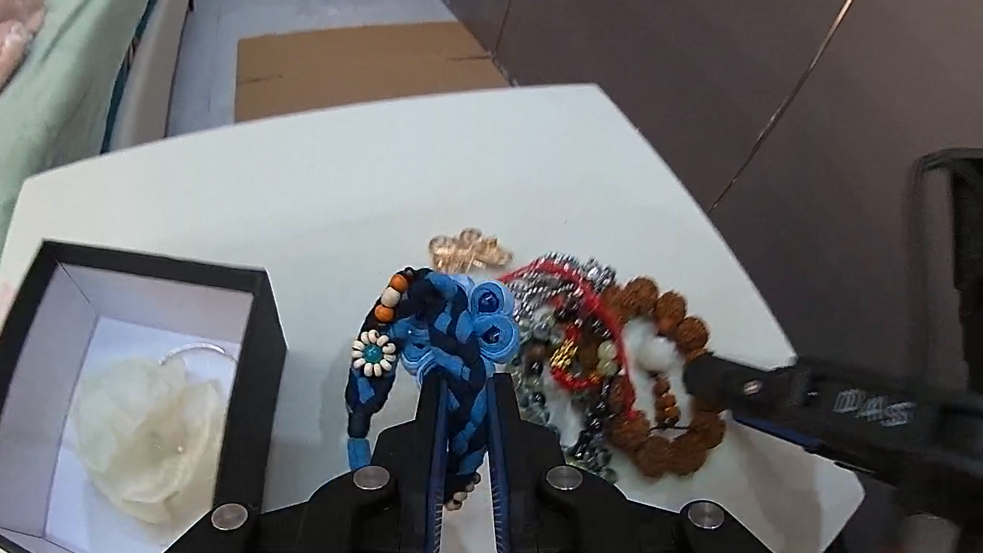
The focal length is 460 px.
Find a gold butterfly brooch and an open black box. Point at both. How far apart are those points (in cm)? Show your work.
Gold butterfly brooch: pixel (471, 251), depth ≈ 22.7 cm
Open black box: pixel (122, 407), depth ≈ 13.5 cm
Offset across the image ≈ 14.7 cm
Depth offset = 22.7 - 13.5 = 9.2 cm
Distance = √(offset across the image² + depth offset²) = √(14.7² + 9.2²) = 17.3 cm
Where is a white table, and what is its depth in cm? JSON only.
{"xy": [310, 197], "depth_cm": 23.3}
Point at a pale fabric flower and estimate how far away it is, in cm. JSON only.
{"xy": [149, 441], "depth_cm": 13.2}
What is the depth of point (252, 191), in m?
0.229
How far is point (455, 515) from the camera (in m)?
0.158
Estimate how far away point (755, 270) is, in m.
0.587
